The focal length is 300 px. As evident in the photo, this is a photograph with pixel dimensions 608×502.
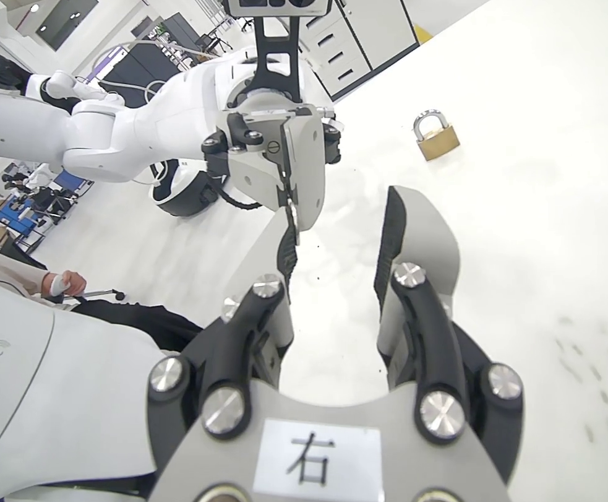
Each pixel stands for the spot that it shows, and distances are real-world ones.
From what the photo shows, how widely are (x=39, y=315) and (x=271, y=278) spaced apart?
416 millimetres

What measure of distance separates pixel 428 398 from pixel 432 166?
335 mm

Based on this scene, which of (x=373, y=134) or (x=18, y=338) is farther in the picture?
(x=373, y=134)

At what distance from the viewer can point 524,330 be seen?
20.9 cm

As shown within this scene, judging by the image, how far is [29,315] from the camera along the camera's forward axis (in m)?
0.359

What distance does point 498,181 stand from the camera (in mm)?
273

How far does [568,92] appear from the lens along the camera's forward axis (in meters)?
0.265

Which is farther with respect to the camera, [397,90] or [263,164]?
[397,90]

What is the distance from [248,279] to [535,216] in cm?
26.0

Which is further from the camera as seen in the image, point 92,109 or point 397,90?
point 397,90

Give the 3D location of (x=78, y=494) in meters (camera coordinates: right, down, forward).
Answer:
(-0.258, 0.279, 0.354)

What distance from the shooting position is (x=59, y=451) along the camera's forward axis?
0.320 meters

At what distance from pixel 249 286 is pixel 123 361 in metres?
0.390

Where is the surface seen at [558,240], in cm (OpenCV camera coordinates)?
(20.5, -0.7, 21.8)

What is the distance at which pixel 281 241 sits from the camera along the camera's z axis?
0.112m

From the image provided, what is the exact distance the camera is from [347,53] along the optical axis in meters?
1.854

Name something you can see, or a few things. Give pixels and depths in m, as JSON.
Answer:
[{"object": "lock", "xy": [435, 136], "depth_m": 0.317}, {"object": "table", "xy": [573, 84], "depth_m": 0.265}]

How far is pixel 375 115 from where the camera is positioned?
18.49 inches
